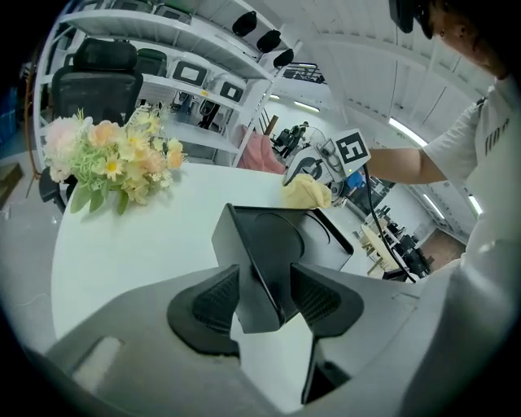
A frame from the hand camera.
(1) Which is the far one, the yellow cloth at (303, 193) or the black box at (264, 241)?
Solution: yellow cloth
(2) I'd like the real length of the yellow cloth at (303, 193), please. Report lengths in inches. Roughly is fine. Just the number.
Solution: 4
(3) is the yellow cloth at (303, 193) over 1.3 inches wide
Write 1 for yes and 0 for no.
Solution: 1
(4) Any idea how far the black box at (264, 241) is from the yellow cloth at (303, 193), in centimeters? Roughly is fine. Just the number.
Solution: 17
